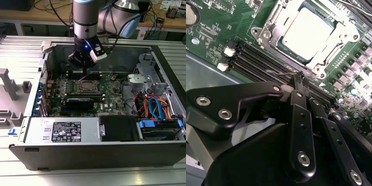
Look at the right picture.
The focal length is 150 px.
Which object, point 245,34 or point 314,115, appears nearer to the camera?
point 314,115

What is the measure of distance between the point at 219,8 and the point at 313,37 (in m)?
0.101

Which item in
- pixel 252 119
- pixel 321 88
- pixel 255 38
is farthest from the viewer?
pixel 321 88

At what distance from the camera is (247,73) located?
0.191 meters

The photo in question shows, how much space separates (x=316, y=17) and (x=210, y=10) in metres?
0.108

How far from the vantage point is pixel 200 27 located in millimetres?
168

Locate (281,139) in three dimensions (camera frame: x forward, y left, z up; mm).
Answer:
(80, -1, -24)

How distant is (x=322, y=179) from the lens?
67 millimetres

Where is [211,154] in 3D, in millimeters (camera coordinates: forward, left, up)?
(65, 28, -26)

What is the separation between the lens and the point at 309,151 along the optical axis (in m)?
0.070

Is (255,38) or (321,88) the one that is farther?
(321,88)

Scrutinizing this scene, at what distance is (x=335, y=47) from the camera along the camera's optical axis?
165mm

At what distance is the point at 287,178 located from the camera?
62mm

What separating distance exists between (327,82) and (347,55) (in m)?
0.040

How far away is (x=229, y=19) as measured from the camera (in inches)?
6.38

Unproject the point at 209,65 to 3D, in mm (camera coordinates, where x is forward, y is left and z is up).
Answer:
(188, 83, 33)

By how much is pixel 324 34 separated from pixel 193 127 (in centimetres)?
14.4

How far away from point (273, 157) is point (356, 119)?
0.194 metres

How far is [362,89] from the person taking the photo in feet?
0.640

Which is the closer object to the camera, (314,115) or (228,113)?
(228,113)

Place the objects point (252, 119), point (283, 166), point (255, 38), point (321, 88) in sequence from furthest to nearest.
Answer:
1. point (321, 88)
2. point (255, 38)
3. point (252, 119)
4. point (283, 166)

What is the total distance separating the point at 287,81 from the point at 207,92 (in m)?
0.123

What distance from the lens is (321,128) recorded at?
96mm
